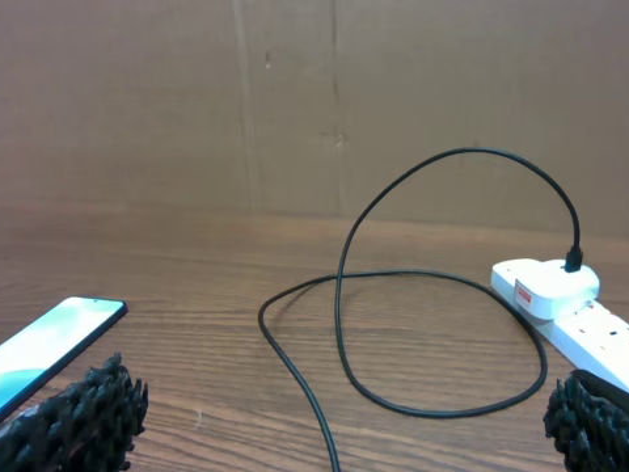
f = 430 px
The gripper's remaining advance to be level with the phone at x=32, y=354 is 22.3 cm.
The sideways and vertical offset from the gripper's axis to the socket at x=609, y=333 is 21.2 cm right and 15.3 cm down.
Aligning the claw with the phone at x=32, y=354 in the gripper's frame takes 29.1 cm left and 18.3 cm down.
